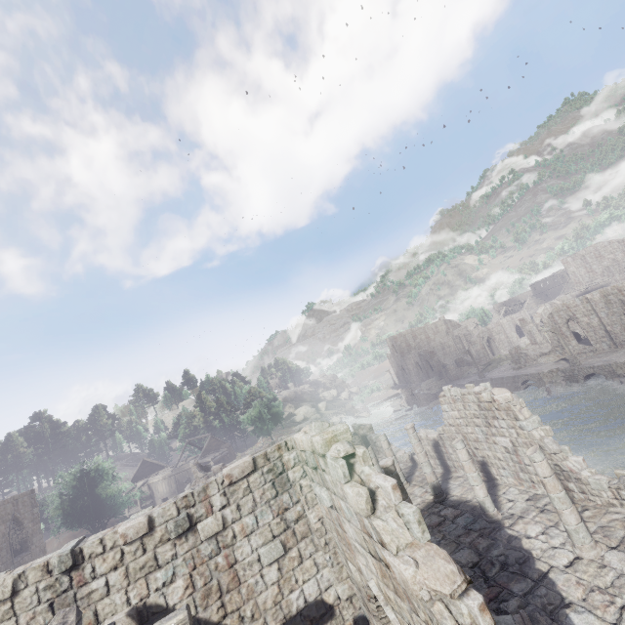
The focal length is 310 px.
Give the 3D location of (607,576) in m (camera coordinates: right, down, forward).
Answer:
(8.38, 7.50, 8.87)

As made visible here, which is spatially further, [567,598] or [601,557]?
[601,557]

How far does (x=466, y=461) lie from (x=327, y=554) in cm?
831

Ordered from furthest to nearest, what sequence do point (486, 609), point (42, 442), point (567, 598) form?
point (42, 442)
point (567, 598)
point (486, 609)

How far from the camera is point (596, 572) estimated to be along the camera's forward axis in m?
9.12

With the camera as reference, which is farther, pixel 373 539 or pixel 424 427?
pixel 424 427

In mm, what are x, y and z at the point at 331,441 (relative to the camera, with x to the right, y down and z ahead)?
(393, 2669, 6445)

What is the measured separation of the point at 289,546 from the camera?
26.3ft

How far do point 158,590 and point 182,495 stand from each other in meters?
1.85

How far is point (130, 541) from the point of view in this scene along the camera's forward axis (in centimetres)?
709

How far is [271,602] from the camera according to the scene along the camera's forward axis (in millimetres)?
7531

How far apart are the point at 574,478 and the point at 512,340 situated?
57.1m

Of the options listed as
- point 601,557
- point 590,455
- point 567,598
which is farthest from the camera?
point 590,455

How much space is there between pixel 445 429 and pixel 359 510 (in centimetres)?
1513

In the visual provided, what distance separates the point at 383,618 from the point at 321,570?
2.27 metres

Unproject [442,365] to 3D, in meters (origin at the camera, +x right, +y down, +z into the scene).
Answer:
(29.10, 11.88, 69.75)

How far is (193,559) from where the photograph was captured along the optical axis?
24.2 ft

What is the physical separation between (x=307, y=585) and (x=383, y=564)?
13.0 feet

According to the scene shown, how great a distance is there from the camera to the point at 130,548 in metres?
7.10

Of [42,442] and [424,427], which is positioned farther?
[42,442]

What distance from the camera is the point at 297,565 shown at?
7.93m

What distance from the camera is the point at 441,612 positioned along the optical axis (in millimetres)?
4078

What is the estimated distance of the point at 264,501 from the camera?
819 cm
